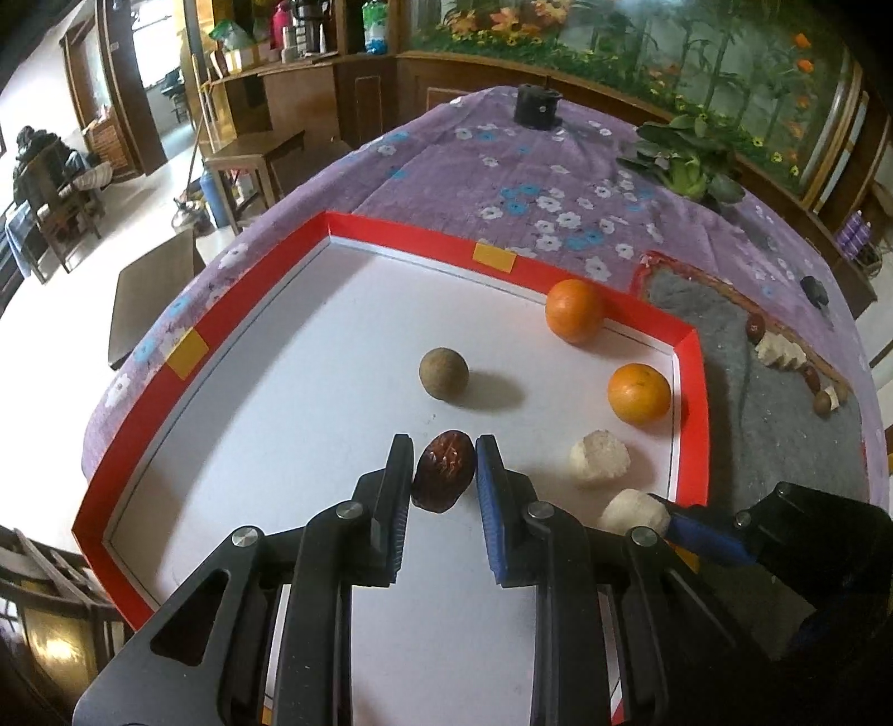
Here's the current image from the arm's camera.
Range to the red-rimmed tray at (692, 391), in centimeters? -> 15.2 centimeters or so.
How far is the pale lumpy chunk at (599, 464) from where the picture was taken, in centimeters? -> Looks like 13.0 centimeters.
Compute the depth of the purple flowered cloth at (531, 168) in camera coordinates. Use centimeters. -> The depth is 32.0 centimeters.
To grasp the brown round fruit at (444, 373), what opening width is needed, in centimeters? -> Close to 2.2 centimeters.
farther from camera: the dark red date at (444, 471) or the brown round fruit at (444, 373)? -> The farther one is the brown round fruit.
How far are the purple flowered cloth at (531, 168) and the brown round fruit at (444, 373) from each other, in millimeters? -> About 291 millimeters, straight-line.
